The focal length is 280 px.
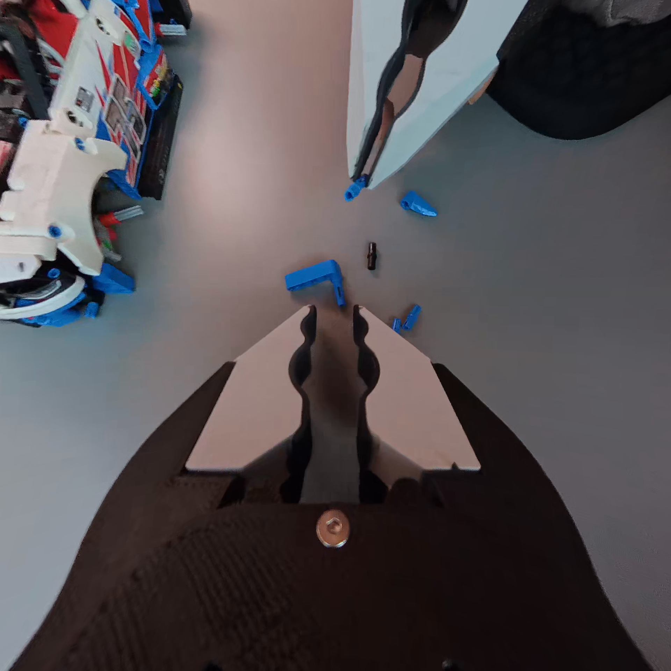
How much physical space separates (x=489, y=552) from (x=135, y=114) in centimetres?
25.9

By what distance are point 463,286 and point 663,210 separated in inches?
5.45

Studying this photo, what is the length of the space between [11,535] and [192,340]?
0.400ft

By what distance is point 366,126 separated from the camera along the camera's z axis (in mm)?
122

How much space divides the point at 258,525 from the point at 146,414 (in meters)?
0.132

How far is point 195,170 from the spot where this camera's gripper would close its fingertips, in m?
0.137

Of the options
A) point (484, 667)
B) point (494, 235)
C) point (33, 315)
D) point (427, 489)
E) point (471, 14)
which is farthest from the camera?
point (494, 235)

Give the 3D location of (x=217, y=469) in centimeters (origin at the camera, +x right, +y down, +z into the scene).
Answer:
(-2.7, 3.0, 6.3)

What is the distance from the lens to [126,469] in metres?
0.063

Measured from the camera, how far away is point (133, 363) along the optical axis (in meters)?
0.156

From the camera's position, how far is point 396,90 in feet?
0.662

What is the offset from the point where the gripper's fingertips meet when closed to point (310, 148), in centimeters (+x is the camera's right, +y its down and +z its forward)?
(-1.7, -11.2, 3.7)

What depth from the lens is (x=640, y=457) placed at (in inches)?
5.57

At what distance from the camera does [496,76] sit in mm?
189

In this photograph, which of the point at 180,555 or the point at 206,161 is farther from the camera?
the point at 206,161

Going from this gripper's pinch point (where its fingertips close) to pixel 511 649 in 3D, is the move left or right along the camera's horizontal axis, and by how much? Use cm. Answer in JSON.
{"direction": "right", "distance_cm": 2.4}

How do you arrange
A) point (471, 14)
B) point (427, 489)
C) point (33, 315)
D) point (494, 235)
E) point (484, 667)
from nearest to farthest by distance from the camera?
1. point (484, 667)
2. point (427, 489)
3. point (471, 14)
4. point (33, 315)
5. point (494, 235)

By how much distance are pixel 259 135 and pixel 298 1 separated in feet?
0.439

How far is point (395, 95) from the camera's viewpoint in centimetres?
20.1

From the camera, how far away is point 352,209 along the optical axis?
0.586ft

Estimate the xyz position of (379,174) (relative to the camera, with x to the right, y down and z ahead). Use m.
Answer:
(0.021, -0.076, 0.133)

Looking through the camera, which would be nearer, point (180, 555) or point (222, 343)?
point (180, 555)

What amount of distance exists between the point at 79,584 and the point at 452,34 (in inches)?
7.38

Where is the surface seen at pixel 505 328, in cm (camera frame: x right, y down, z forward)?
(9.6, -0.4, 15.9)

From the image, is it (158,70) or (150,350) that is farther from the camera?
(158,70)

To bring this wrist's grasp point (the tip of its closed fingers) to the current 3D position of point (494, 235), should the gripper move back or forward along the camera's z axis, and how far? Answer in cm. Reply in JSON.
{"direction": "forward", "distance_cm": 2.0}

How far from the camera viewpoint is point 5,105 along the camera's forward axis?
0.133 metres
